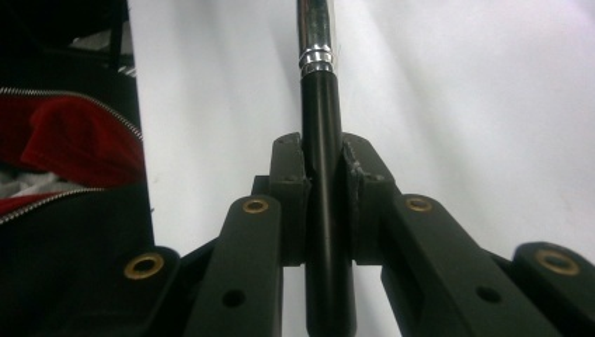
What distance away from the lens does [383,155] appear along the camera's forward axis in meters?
0.160

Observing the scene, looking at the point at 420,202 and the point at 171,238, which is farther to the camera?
the point at 171,238

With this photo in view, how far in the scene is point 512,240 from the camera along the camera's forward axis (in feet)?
0.427

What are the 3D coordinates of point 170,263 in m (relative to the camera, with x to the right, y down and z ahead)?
(-0.024, 0.018, 0.057)

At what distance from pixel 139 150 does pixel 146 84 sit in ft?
0.169

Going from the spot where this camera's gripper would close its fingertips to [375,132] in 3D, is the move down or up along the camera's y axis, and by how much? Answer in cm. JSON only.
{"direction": "up", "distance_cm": 2.6}

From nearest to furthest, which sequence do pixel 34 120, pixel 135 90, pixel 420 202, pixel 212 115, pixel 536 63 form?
1. pixel 420 202
2. pixel 536 63
3. pixel 212 115
4. pixel 34 120
5. pixel 135 90

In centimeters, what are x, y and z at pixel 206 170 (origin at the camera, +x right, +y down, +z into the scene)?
(-5.6, 0.1, 18.9)

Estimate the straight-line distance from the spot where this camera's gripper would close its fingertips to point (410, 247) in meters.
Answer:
0.055

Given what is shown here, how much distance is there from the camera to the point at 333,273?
3.02 inches

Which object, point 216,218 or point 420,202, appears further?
point 216,218

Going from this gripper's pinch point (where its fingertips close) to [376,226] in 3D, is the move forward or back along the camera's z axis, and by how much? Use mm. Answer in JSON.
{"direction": "back", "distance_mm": 37}

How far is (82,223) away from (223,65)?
0.448ft

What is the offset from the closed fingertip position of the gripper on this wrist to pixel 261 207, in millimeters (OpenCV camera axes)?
(-17, 3, -41)

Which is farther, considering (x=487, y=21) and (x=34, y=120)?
(x=34, y=120)

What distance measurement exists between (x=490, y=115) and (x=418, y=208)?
111mm

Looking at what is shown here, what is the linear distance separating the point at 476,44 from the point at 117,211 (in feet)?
0.780

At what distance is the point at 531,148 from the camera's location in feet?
0.462

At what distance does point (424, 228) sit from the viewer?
6.3 cm

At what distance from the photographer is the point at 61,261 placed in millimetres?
172

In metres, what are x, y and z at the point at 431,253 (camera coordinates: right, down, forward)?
(0.024, 0.016, 0.055)

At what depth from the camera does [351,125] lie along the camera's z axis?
0.561 ft

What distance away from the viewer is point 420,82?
0.552 feet

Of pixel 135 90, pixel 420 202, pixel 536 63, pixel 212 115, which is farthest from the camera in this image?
pixel 135 90

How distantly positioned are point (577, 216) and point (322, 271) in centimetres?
12.1

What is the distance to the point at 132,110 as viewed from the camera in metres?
0.241

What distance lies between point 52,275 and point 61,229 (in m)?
0.026
